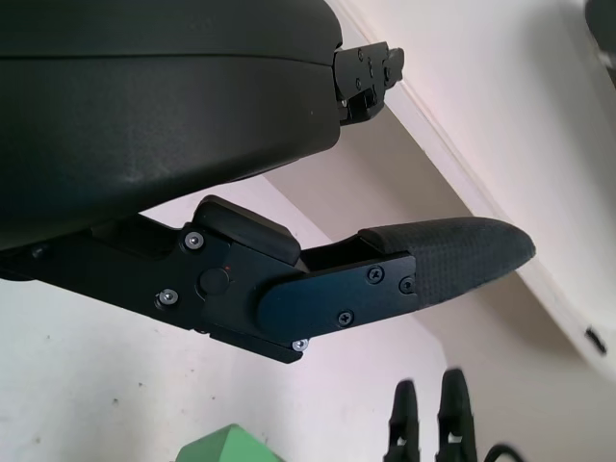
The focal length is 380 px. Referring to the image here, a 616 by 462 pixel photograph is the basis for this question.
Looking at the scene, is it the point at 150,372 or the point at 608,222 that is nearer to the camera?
the point at 150,372

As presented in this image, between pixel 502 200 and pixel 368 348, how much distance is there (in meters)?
0.39

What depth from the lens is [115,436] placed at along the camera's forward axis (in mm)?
284

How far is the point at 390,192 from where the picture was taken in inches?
28.38

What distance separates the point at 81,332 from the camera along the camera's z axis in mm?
308

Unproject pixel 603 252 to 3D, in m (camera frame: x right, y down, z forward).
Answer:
(0.629, 0.052, 0.795)

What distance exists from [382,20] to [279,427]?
1.881 ft

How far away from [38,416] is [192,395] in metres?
0.13

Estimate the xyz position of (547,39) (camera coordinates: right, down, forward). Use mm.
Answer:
(372, -292, 580)

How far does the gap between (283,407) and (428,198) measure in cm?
46.9

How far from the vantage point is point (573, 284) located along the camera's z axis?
843mm

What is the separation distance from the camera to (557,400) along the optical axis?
102.3 cm

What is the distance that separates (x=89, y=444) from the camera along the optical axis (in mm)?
269

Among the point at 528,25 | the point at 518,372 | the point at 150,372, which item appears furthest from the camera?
the point at 518,372

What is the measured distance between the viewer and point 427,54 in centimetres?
59.2

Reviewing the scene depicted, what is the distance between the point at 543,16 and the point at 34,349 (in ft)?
2.46

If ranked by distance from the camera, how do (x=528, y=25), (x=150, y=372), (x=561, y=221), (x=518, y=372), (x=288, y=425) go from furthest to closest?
(x=518, y=372)
(x=561, y=221)
(x=528, y=25)
(x=288, y=425)
(x=150, y=372)

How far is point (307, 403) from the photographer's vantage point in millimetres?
479

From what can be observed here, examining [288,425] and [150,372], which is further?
[288,425]

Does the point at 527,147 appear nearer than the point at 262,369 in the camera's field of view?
No

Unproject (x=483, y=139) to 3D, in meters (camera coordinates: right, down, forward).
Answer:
(0.312, -0.158, 0.664)

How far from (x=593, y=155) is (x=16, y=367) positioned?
2.839 feet

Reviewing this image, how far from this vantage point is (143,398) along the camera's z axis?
0.32 meters
